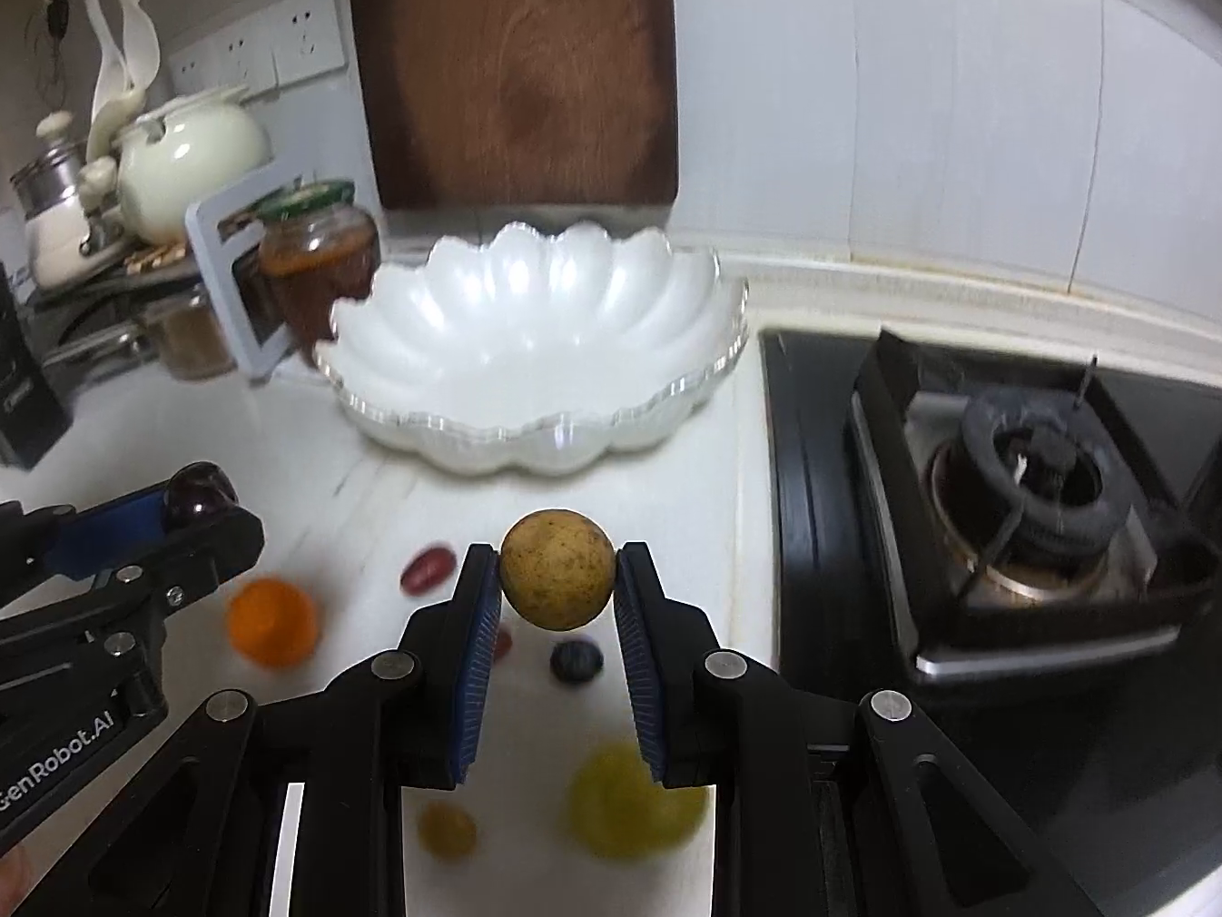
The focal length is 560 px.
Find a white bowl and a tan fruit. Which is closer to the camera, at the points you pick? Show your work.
White bowl: pixel (540, 348), depth ≈ 43.0 cm
Tan fruit: pixel (558, 570), depth ≈ 11.0 cm
Compare the depths: 11.0 < 43.0
Closer to the camera: tan fruit
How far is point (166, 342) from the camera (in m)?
0.44
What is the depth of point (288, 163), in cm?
45.0
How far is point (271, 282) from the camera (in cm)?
39.8
